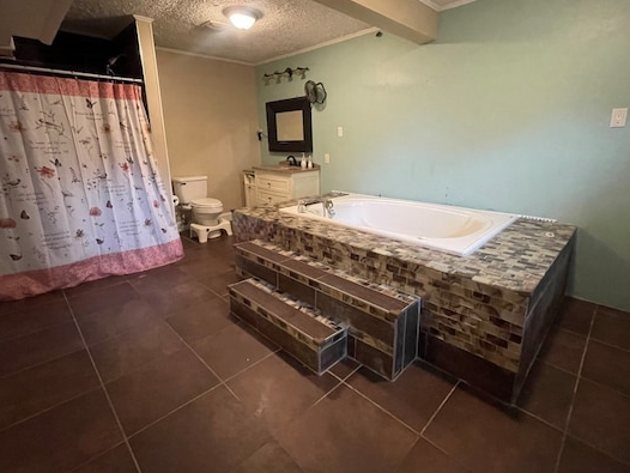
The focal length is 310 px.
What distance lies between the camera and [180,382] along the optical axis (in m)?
1.59

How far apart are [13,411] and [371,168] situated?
2978mm

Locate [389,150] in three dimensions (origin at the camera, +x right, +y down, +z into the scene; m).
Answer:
(0.75, -0.86, 3.00)

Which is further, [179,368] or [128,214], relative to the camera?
[128,214]

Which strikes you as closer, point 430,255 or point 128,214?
point 430,255

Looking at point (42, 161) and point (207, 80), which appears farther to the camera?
point (207, 80)

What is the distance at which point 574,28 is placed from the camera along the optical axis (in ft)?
5.93

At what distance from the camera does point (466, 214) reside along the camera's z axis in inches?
93.0

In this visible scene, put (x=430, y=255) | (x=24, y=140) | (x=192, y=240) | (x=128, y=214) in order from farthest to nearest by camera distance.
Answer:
1. (x=192, y=240)
2. (x=128, y=214)
3. (x=24, y=140)
4. (x=430, y=255)

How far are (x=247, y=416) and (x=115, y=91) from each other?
107 inches

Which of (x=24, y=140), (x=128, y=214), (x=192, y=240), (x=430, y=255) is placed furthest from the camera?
(x=192, y=240)

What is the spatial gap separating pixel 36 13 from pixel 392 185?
2.94 m

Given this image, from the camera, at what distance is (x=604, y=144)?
183 centimetres

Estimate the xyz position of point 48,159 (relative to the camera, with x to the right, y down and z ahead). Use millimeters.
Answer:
(-2017, -594, 2438)

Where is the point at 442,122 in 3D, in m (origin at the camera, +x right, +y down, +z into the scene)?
(1.10, -0.98, 2.55)

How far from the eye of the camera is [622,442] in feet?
3.86

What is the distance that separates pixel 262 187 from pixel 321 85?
1.44m

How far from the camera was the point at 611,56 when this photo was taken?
1720mm

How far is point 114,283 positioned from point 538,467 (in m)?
2.93

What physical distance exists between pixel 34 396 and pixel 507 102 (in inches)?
129

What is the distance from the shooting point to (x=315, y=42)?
3272mm

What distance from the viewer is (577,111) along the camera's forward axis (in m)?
1.89

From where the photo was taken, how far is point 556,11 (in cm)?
185
